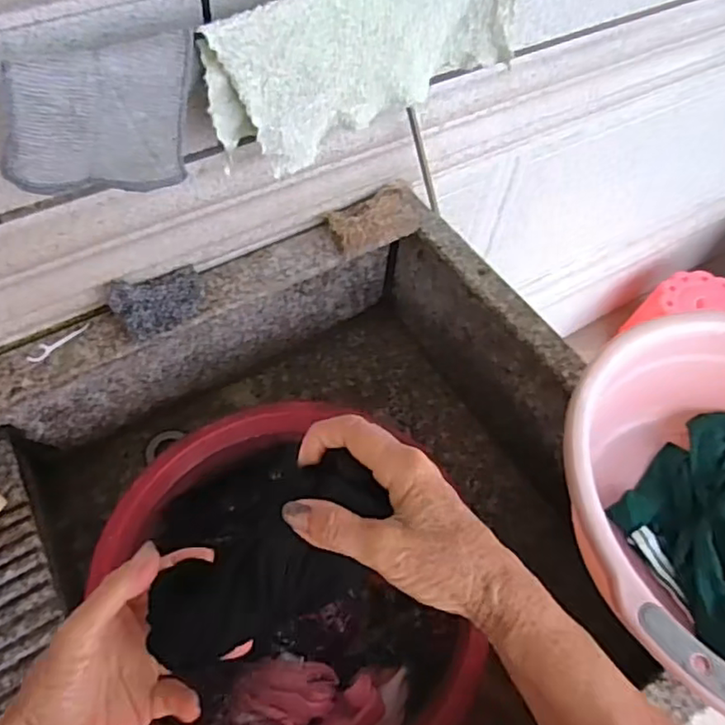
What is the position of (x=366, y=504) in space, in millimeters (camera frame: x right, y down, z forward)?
(2, 74, 331)

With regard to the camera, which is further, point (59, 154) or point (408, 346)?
point (408, 346)

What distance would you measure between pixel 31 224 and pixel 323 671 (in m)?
0.489

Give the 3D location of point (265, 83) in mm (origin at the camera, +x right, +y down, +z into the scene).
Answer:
(-78, -223, 495)

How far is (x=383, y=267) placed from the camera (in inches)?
34.72

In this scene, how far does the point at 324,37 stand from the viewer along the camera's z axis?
49.3 cm

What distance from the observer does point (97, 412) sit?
2.491 feet

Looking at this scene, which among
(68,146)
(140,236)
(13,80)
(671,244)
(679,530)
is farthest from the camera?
(671,244)

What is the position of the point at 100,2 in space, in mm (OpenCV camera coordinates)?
(-187, -257, 435)

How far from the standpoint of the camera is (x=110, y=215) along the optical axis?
0.567 m

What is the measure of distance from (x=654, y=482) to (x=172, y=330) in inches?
19.24

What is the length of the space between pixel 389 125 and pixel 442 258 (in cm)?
16.3

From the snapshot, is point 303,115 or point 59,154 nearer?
point 59,154

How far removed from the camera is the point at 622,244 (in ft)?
4.461

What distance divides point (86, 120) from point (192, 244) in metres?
0.229

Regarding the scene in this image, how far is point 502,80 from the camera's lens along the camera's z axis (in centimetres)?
72.3

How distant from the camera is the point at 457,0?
53.9 centimetres

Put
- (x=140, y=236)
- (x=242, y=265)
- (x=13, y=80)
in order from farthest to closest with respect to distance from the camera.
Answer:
(x=242, y=265)
(x=140, y=236)
(x=13, y=80)

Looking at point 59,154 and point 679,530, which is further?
point 679,530

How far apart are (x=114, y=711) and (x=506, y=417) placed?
21.81 inches

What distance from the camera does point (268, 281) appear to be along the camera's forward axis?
698 millimetres

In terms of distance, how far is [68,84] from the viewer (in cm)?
41.0

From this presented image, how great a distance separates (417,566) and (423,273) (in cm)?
55.5
